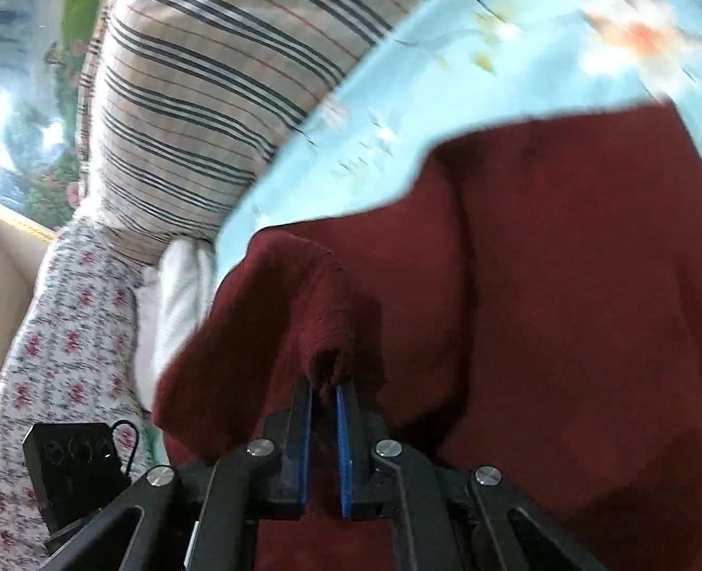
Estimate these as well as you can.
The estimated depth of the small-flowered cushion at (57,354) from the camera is 46.6 centimetres.
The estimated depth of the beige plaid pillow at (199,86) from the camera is 31.9 centimetres.
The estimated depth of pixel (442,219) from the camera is 16.9 centimetres.
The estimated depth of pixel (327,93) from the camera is 33.6 centimetres.
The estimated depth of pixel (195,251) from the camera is 59.5 centimetres.
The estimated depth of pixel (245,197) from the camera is 48.6 centimetres.
